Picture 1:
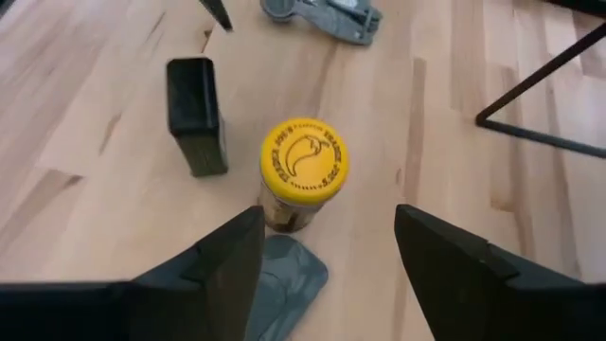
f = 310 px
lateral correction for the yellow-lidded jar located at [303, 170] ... Left
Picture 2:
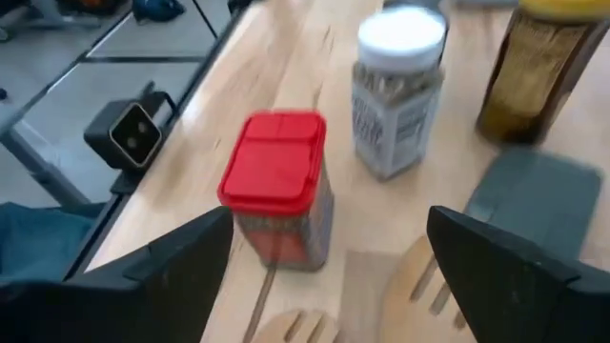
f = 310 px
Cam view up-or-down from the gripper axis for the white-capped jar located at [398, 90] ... Up
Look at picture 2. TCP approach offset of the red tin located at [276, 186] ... 3.8 centimetres
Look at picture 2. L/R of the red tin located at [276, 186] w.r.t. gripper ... Left
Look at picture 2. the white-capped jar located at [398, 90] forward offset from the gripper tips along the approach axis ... 7.8 centimetres
